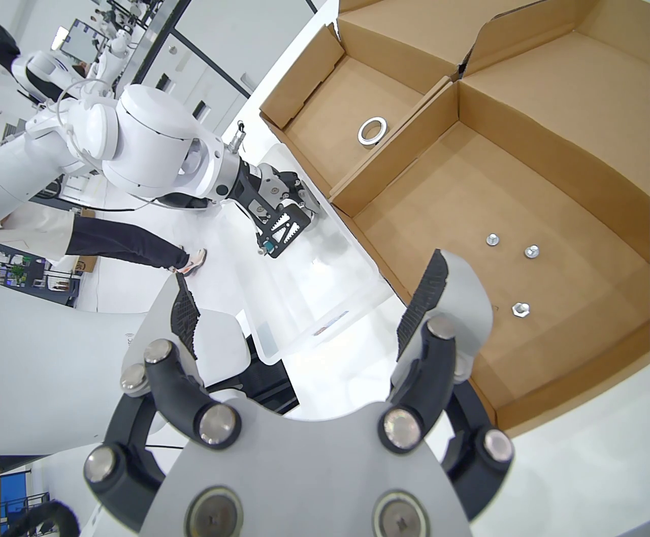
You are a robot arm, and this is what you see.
Quick one: the point at [476, 49] or the point at [374, 477], which is farther out from the camera? The point at [476, 49].
Say the depth of the point at [64, 329]. (Unit: m) 0.344 meters.
Quick check: how far is the point at [499, 41] from the point at [368, 310]? (Unit: m) 0.360 meters.
Distance of the point at [368, 310] from the lens? (Unit: m) 0.349 meters.
Let me check the distance from the point at [104, 321] to the point at [217, 251]. (Unit: m) 1.577 meters.
